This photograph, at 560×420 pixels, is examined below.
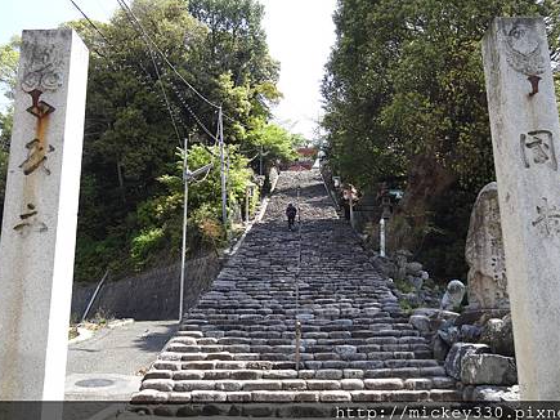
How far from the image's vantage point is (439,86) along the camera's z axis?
14.4 m

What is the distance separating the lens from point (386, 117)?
1514 cm

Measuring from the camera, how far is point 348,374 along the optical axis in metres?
8.71

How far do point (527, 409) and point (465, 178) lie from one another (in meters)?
12.5

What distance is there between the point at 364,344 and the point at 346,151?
1072 cm

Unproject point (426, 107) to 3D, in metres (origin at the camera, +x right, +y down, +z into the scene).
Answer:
(4.53, -3.16, 14.31)

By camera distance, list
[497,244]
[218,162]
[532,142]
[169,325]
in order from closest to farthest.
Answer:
[532,142] < [497,244] < [169,325] < [218,162]

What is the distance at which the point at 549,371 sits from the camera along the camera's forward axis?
4067 mm

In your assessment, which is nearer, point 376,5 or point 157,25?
point 376,5

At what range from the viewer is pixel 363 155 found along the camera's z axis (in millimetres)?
18951

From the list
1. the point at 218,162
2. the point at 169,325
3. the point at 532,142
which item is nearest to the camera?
the point at 532,142

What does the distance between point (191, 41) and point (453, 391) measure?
967 inches

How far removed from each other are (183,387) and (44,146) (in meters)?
5.34

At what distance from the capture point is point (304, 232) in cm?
2113

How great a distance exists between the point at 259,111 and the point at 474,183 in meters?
17.0

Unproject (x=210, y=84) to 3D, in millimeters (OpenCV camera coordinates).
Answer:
(-3776, -6863, 26031)

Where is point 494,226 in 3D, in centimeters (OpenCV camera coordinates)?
(428, 32, 917)

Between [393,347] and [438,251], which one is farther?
[438,251]

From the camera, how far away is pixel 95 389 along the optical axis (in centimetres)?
888

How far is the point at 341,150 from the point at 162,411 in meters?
14.3

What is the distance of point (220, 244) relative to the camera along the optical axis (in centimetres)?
1889

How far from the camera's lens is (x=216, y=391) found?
27.5 feet
